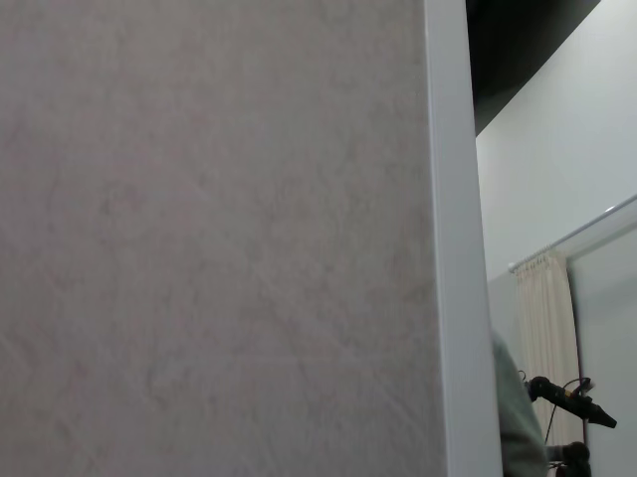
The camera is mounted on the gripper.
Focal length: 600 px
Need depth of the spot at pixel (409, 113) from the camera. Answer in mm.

~787 millimetres

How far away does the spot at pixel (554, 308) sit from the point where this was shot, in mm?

~3819 millimetres

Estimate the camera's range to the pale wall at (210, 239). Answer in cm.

~66.7 centimetres

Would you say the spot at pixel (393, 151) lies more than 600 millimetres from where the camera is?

Yes

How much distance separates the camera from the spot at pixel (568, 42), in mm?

~4103 millimetres

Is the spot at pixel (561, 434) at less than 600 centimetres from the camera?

Yes

